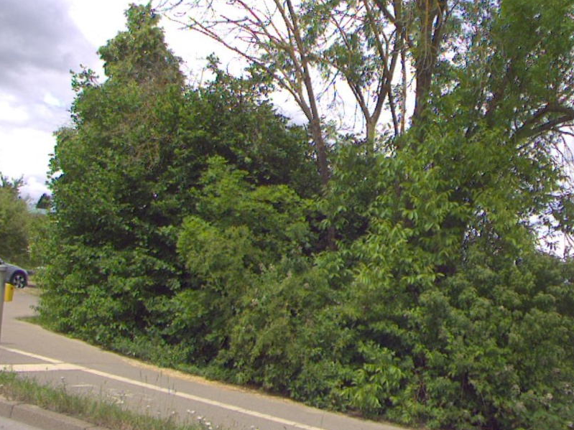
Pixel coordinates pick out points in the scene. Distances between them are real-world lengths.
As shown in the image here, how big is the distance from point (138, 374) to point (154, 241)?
4355 millimetres

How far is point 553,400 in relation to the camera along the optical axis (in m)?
9.93

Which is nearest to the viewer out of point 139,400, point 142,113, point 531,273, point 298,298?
point 139,400

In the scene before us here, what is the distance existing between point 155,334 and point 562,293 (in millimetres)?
7314

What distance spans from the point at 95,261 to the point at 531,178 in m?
8.52

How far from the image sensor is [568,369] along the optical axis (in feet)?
33.7

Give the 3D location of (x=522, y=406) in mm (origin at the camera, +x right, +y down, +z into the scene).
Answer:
(3350, 2606, 9690)

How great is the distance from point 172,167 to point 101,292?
284 cm

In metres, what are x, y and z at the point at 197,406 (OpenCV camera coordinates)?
(-1.18, 2.44, 9.25)

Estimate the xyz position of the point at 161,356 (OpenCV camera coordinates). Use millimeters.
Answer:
(-2309, 2503, 12981)

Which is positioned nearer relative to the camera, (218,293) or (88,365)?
(88,365)

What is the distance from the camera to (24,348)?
40.0 feet

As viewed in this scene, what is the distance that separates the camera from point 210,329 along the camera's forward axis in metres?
12.9

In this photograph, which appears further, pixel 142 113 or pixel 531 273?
pixel 142 113

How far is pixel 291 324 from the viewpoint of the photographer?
37.3 feet

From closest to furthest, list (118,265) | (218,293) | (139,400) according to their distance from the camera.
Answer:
(139,400) → (218,293) → (118,265)

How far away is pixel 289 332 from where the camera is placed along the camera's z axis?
10.7 m

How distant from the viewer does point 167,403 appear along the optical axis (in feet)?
30.1

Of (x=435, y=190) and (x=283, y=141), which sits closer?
(x=435, y=190)

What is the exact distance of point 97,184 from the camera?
16170mm

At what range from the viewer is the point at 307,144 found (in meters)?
17.2

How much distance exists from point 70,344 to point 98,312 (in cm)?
80

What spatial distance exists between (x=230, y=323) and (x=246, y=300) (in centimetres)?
44
